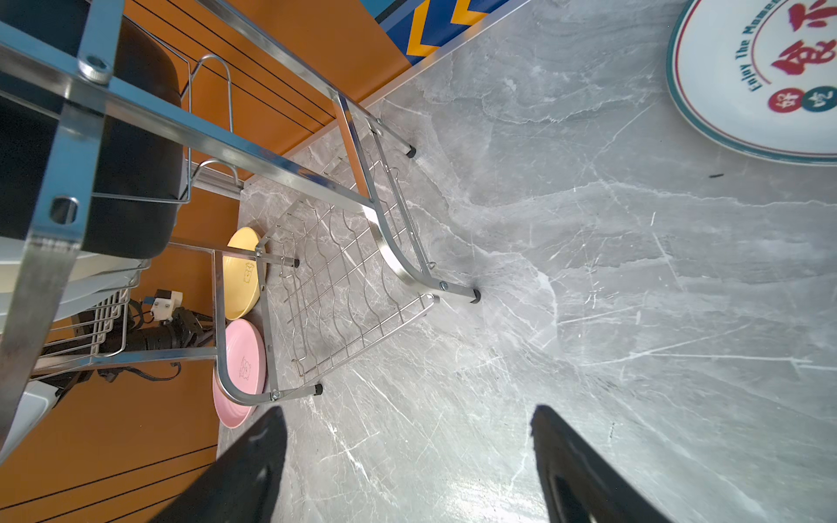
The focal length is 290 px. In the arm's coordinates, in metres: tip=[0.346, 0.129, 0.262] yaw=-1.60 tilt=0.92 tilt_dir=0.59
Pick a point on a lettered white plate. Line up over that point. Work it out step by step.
Lettered white plate: at (751, 51)
Going straight down, the gripper lands at: (559, 359)
Gap right in the image ≈ 0.171 m
Gap up in the image ≈ 0.234 m
Image right, in the arm's axes = (cos(yaw), sin(yaw)) = (cos(-1.60), sin(-1.60)) = (-0.029, -1.000)
Image up, in the arm's axes = (-sin(yaw), cos(yaw)) = (1.000, -0.029)
Move = gap right · image right + gap up · image up = 0.171 · (-0.029, -1.000) + 0.234 · (1.000, -0.029) = (0.229, -0.178) m
New position = tip + move = (0.346, 0.129) + (0.229, -0.178) = (0.575, -0.049) m
Distance to move = √(0.229² + (-0.178)²) = 0.290 m
Lined up to begin with (within 0.02 m)? 0.290 ≥ 0.02, so no
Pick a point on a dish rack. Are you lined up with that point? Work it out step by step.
Dish rack: at (344, 236)
Going straight down, the gripper lands at: (559, 359)
Gap right in the image ≈ -0.320 m
Gap up in the image ≈ 0.176 m
Image right, in the arm's axes = (cos(yaw), sin(yaw)) = (cos(-1.60), sin(-1.60)) = (-0.029, -1.000)
Image up, in the arm's axes = (-sin(yaw), cos(yaw)) = (1.000, -0.029)
Move = gap right · image right + gap up · image up = -0.320 · (-0.029, -1.000) + 0.176 · (1.000, -0.029) = (0.185, 0.315) m
New position = tip + move = (0.346, 0.129) + (0.185, 0.315) = (0.531, 0.444) m
Distance to move = √(0.185² + 0.315²) = 0.365 m
Lined up (within 0.02 m)? 0.365 ≥ 0.02, so no
